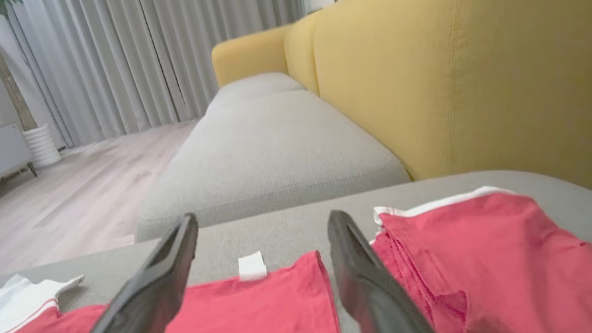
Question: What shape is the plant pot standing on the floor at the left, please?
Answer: Roughly cylindrical

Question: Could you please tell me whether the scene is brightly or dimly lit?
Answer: The scene is brightly lit.

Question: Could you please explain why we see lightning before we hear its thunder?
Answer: Light travels through air much faster than sound does, so the flash reaches us first.

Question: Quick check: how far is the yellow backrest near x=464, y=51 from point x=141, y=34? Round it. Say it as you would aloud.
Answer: Twelve feet

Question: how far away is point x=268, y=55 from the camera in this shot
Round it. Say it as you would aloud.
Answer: Nine feet

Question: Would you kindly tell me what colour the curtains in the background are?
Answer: Grey

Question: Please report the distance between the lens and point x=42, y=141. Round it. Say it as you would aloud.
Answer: Nine feet

